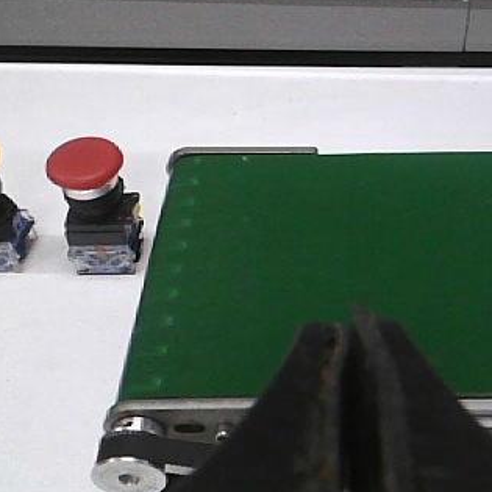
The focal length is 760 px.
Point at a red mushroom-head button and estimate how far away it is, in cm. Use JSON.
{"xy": [85, 163], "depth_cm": 39.5}
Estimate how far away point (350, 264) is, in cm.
35.2
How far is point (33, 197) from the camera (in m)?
0.485
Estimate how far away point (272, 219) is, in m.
0.374
